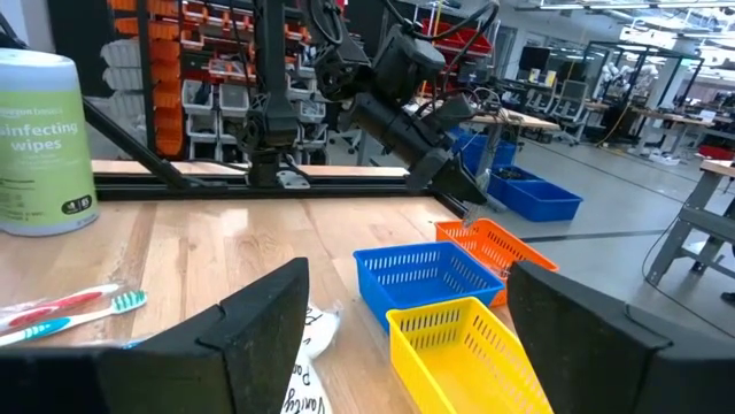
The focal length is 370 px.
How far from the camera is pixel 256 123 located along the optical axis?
61.7 cm

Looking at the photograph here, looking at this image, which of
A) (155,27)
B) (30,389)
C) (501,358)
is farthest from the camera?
(155,27)

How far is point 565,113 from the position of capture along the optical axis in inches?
221.74

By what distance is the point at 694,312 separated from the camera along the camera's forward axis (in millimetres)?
2177

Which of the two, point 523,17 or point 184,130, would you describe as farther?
point 523,17

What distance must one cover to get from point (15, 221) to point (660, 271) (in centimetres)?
308.1

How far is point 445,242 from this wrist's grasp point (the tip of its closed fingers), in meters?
0.417

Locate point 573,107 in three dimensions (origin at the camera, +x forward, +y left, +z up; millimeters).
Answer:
(5587, -3099, 1527)

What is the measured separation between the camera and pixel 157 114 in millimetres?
2321

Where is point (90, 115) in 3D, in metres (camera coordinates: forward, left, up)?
(0.520, 0.396, 0.131)

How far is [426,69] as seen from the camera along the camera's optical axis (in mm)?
424

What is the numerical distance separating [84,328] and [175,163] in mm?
441

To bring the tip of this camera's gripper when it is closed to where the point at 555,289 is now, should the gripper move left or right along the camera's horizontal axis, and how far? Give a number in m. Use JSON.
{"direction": "right", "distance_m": 0.031}

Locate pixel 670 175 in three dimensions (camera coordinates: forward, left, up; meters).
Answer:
(5.296, -4.340, 0.475)

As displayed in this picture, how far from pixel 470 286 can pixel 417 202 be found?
0.323 meters

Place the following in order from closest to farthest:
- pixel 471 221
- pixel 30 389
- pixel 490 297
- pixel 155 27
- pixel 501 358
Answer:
pixel 30 389 < pixel 501 358 < pixel 490 297 < pixel 471 221 < pixel 155 27

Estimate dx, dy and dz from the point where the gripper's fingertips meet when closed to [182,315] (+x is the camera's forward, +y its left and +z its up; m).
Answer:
(0.280, 0.208, -0.095)

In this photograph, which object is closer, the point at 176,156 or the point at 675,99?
the point at 176,156

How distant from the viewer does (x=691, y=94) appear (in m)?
5.109

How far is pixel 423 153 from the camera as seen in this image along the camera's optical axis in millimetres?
460

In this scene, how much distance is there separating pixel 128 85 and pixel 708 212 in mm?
3522

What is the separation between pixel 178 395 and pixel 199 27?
2.421 m

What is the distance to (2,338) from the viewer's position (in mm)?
327

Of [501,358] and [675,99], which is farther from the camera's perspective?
[675,99]

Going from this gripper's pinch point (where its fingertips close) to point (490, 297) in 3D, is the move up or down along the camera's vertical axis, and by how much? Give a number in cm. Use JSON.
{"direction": "down", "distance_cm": 8.4}

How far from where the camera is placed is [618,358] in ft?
0.208

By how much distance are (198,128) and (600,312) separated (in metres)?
2.377
